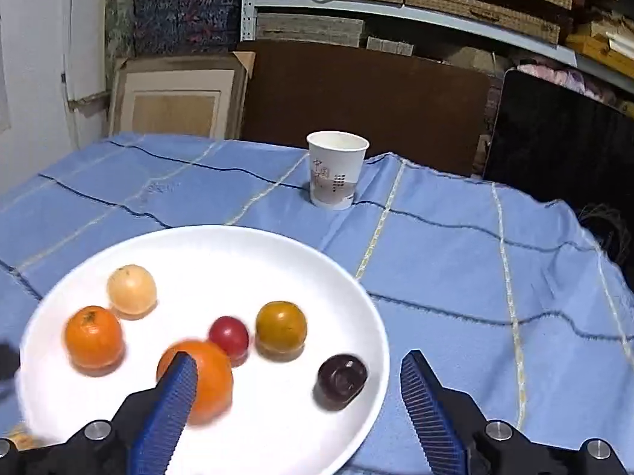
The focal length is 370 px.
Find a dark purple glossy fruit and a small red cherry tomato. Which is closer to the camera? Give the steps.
Dark purple glossy fruit: pixel (342, 379), depth ≈ 21.5 cm
Small red cherry tomato: pixel (229, 337), depth ≈ 24.1 cm
Compare the depths: 21.5 < 24.1
Closer: dark purple glossy fruit
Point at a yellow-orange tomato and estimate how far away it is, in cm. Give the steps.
Pixel: (281, 328)
Endpoints: (281, 301), (281, 354)
Size in pixels = 354 - 301 = 53 px
True size ≈ 3.6 cm
Depth = focal length · true size / size in pixels = 370 · 3.6 / 53 = 25.1 cm
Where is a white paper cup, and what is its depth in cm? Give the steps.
Pixel: (336, 170)
Endpoints: (309, 162), (359, 176)
Size in pixels = √((359 - 309)² + (176 - 162)²) = 52 px
True size ≈ 6.1 cm
Depth = focal length · true size / size in pixels = 370 · 6.1 / 52 = 43.4 cm
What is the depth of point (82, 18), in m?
1.066
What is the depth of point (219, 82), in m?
1.215
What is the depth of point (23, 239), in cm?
35.7
